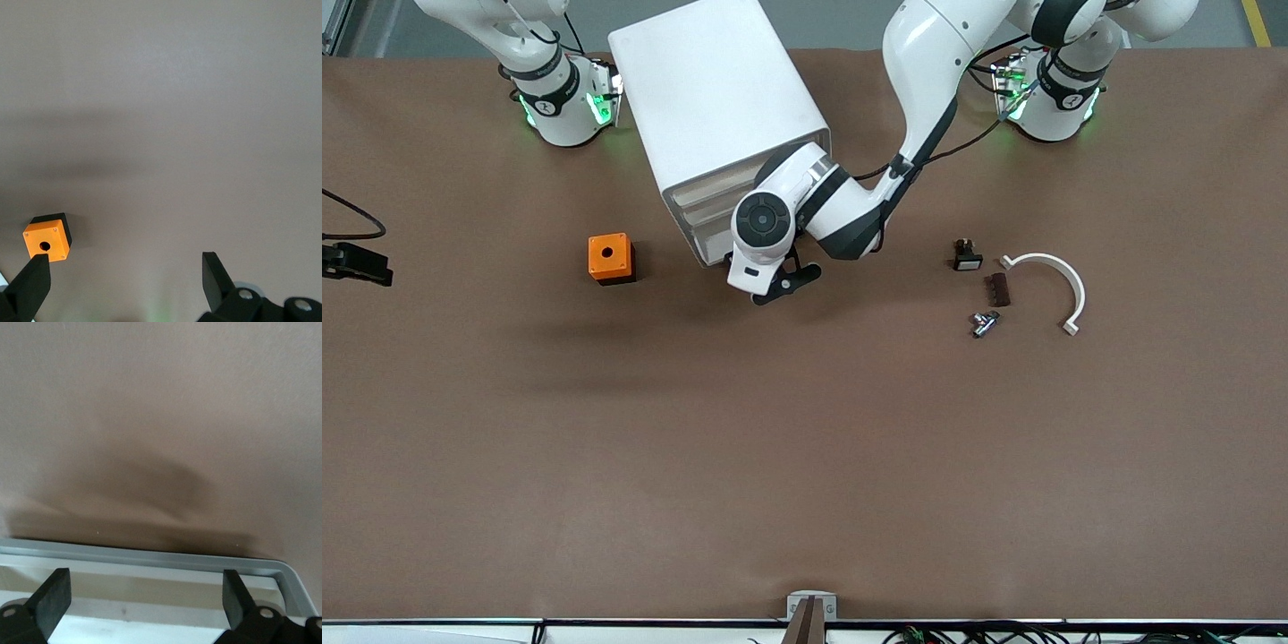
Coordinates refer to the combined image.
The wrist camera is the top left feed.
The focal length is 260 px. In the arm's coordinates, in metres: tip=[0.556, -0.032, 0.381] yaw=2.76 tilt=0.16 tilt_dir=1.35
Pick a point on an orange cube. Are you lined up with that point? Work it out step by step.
Orange cube: at (47, 239)
Going straight down, the gripper lands at: (131, 140)
Offset right in the image: about -0.172 m
Offset up in the image: about -0.187 m
Image right, in the arm's axes = (cos(yaw), sin(yaw)) = (cos(2.76), sin(2.76)) = (-0.928, 0.372)
Image up, in the arm's axes = (-sin(yaw), cos(yaw)) = (-0.372, -0.928)
Move = offset right * image right + offset up * image up = -0.172 * (-0.928, 0.372) + (-0.187) * (-0.372, -0.928) = (0.229, 0.110) m
New position = tip + move = (0.556, -0.032) + (0.229, 0.110) = (0.785, 0.078) m
Distance to move = sqrt(0.229^2 + 0.110^2) = 0.254 m
Lined up (within 0.02 m)? 0.254 >= 0.02, so no
